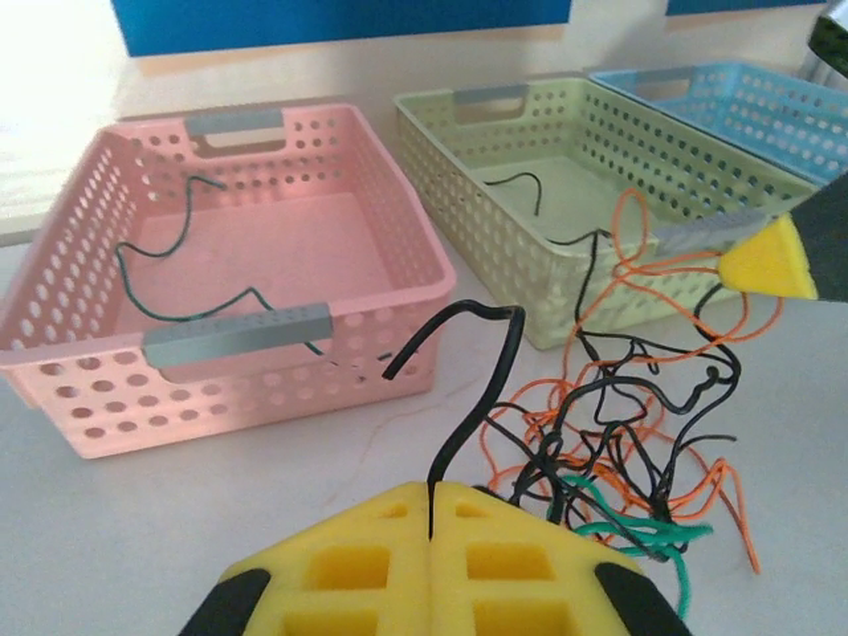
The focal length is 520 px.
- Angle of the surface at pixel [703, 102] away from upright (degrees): 3°
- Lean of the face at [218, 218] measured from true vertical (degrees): 87°
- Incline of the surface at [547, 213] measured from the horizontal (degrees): 2°
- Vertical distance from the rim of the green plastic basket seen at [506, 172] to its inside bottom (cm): 7.8 centimetres
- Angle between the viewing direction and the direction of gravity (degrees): 50°
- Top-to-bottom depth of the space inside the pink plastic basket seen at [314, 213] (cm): 8.0 centimetres
